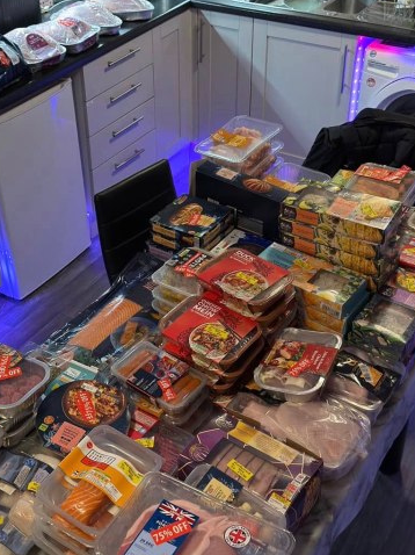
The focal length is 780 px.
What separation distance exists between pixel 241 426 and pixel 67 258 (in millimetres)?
2085

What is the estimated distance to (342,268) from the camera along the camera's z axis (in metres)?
1.96

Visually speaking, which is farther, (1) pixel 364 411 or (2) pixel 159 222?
(2) pixel 159 222

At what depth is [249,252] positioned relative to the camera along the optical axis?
1981mm

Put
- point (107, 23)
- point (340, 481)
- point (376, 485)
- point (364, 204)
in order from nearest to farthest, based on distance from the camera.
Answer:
point (340, 481)
point (364, 204)
point (376, 485)
point (107, 23)

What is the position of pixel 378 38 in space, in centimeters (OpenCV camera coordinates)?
(77, -107, 346)

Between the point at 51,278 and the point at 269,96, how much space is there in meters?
1.44

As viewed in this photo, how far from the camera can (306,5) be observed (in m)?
3.89

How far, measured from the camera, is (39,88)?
3.06 meters

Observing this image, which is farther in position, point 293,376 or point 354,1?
point 354,1

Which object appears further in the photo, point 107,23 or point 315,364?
point 107,23

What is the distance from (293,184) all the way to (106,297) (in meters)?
0.62

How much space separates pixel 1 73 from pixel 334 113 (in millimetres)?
1703

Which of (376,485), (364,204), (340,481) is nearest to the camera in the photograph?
(340,481)

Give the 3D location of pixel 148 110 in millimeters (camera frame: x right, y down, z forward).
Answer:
(-290, -826, 3802)

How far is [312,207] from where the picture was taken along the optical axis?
196cm

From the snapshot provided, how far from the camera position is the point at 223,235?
6.91 feet

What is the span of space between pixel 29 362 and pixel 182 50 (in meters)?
2.53

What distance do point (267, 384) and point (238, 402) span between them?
8cm

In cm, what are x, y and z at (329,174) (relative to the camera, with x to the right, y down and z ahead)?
(43, -36, 274)

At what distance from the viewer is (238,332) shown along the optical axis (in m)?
1.76

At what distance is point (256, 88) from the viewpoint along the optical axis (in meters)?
3.95

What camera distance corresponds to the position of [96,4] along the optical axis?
3402 mm
